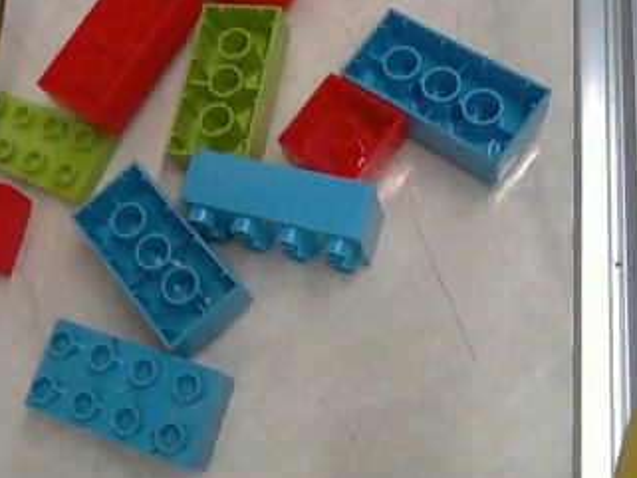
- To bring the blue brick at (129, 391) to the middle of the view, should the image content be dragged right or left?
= right
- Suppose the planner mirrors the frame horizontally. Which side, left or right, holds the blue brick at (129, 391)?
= right
